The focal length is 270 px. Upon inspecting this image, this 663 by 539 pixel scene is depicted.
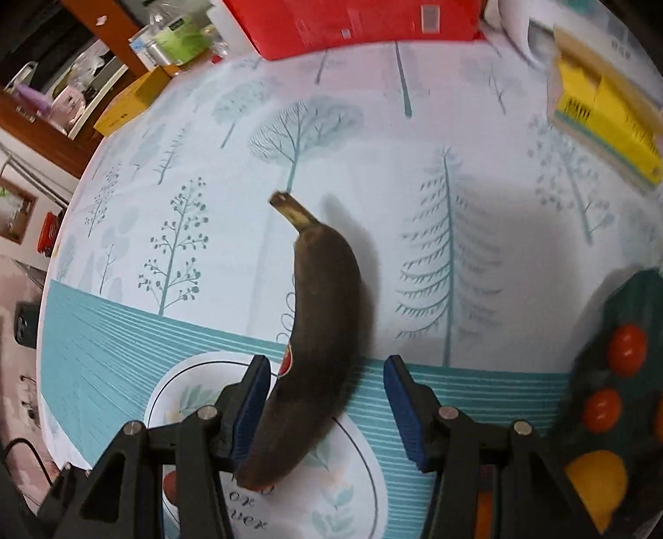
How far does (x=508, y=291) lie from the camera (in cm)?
12.9

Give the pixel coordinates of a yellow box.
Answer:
(608,121)

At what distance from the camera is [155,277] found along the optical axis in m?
0.193

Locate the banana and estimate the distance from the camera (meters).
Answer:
(321, 340), 0.116 meters

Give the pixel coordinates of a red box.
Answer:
(351, 17)

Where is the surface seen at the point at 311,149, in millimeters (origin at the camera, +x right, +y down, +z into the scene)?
(-15, -92, 190)

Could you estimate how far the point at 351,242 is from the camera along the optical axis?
15.9cm

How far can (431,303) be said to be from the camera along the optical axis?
13.8 centimetres

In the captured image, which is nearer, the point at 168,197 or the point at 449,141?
the point at 449,141

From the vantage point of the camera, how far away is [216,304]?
0.555ft

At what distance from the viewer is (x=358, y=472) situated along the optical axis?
0.384 ft

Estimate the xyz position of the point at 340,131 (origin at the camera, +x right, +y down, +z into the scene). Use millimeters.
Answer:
(7, -108, 190)

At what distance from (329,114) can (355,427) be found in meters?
0.230

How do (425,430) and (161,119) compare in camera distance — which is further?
(161,119)

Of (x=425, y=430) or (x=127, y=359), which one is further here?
(x=127, y=359)

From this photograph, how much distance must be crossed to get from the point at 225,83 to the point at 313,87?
0.149 m

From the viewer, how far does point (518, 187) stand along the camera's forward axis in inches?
5.67

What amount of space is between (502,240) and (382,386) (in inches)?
4.40

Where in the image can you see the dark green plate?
(631, 305)

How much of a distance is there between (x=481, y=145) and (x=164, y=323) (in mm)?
276

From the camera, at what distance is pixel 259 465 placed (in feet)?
0.322
